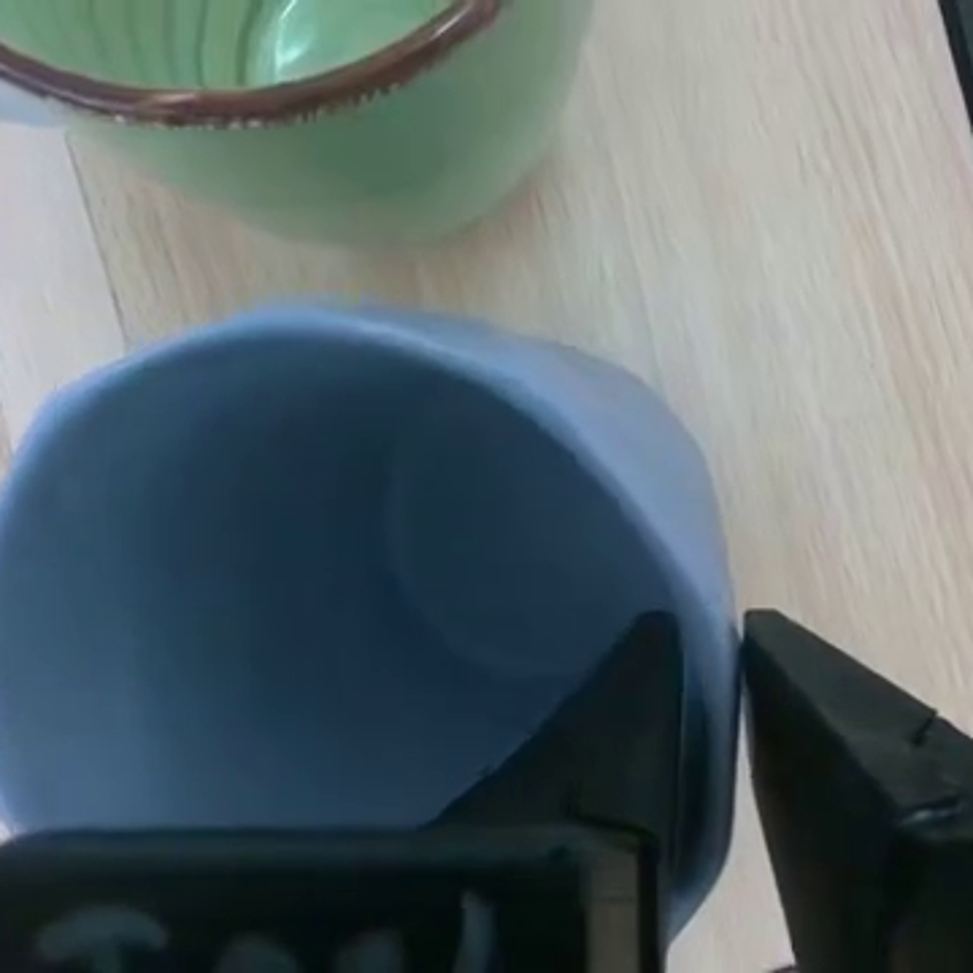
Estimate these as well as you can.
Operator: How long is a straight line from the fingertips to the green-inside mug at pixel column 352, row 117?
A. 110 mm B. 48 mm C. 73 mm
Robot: C
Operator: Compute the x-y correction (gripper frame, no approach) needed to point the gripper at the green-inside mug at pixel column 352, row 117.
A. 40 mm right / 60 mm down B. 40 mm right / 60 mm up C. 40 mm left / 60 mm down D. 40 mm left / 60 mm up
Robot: D
